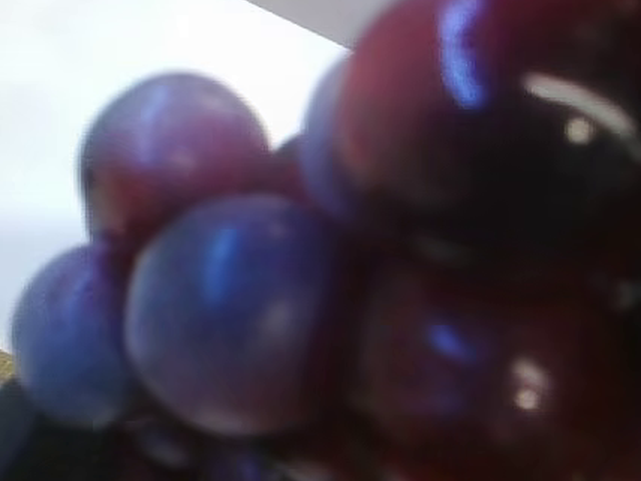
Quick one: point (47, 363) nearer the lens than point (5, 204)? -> Yes.
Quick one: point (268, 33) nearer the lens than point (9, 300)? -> No.
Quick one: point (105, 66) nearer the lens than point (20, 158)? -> No.
